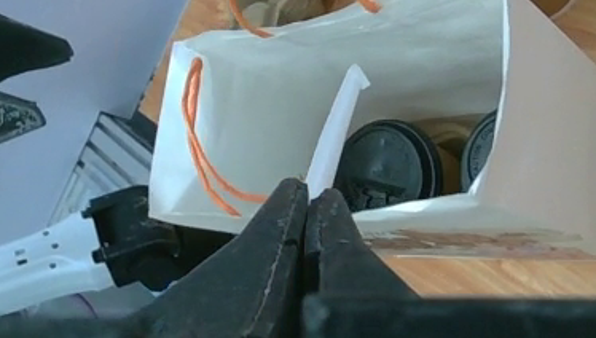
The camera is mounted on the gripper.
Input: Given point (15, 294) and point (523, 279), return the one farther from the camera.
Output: point (15, 294)
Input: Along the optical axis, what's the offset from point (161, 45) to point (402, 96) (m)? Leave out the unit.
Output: -0.476
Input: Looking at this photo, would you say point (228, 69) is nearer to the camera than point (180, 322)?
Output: no
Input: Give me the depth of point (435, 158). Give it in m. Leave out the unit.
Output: 0.477
